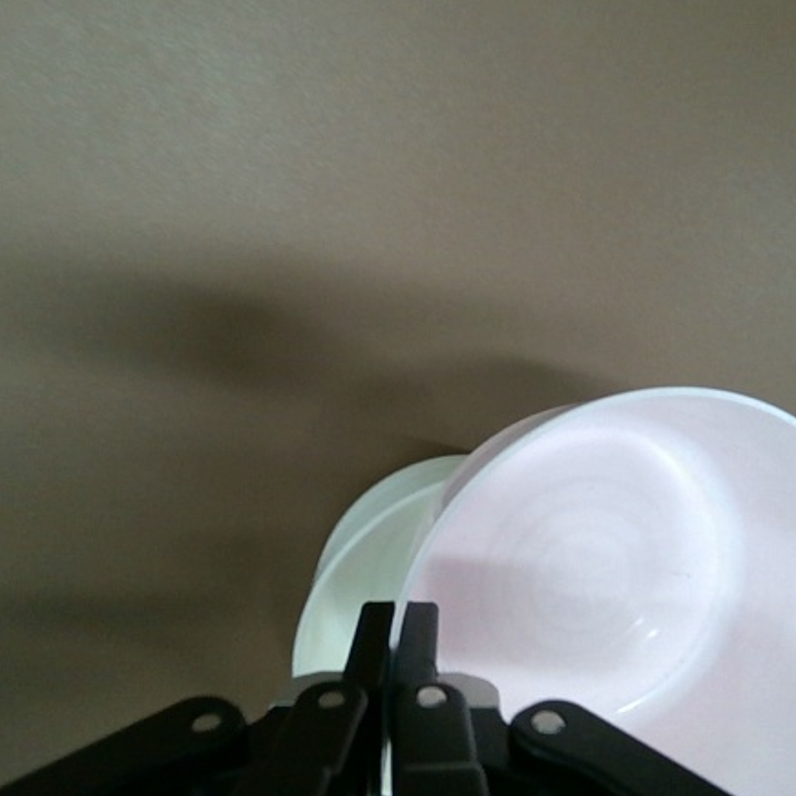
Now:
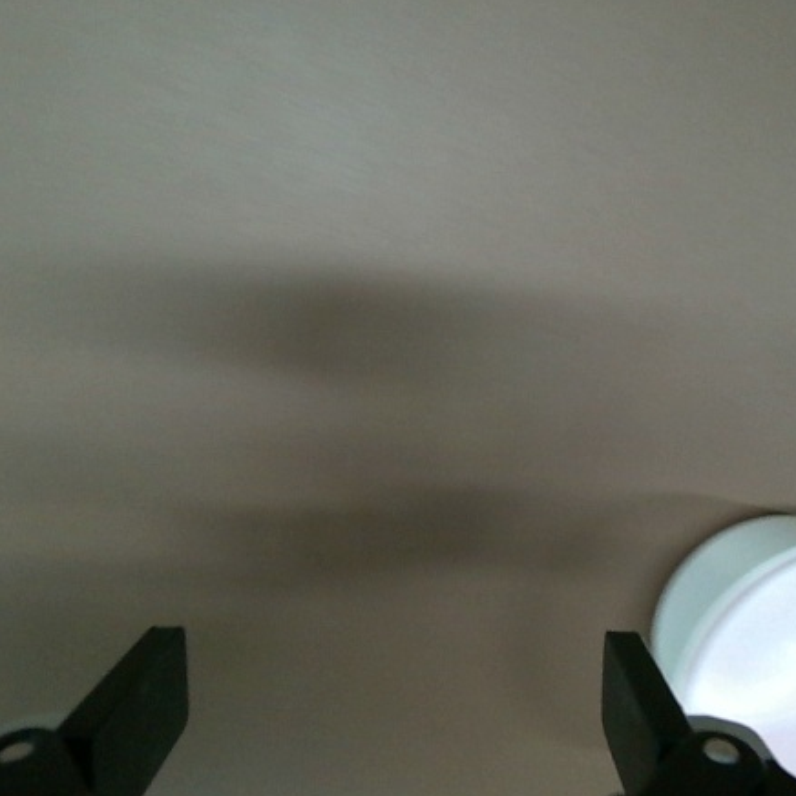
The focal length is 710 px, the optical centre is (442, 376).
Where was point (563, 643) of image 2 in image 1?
[209, 606]
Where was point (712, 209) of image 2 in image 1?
[387, 91]
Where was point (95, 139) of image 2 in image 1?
out of view
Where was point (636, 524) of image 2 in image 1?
[297, 466]
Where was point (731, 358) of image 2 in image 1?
[411, 275]
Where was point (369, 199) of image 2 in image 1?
out of view
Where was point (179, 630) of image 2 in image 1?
on the gripper
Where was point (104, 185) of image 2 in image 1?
out of view
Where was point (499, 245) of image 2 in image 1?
[109, 101]
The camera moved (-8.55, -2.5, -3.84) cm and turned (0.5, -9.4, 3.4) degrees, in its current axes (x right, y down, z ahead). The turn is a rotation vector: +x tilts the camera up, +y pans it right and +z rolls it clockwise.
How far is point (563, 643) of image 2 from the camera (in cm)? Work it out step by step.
In image 1: (209, 606)
Lens distortion: small
Corrected for the turn = (209, 606) rotated by (-0.5, 9.4, -3.4) degrees = (345, 614)
Disparity in x = 345 - 563 = -218 px
Pixels from centre = 345 - 442 = -97 px
Depth = (focal length * move right - pixels from centre * move ahead) / disparity = (710 * (-8.55) - (-97) * (-3.84)) / (-218) = (-6070.5 - 372.48) / (-218) = -6442.98 / (-218) = 29.6 cm
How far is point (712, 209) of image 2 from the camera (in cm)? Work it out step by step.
In image 1: (387, 91)
Lens distortion: small
Corrected for the turn = (387, 91) rotated by (-0.5, 9.4, -3.4) degrees = (487, 99)
Disparity in x = 487 - 712 = -225 px
Pixels from centre = 487 - 442 = 45 px
Depth = (focal length * move right - pixels from centre * move ahead) / disparity = (710 * (-8.55) - 45 * (-3.84)) / (-225) = (-6070.5 - (-172.8)) / (-225) = -5897.7 / (-225) = 26.2 cm
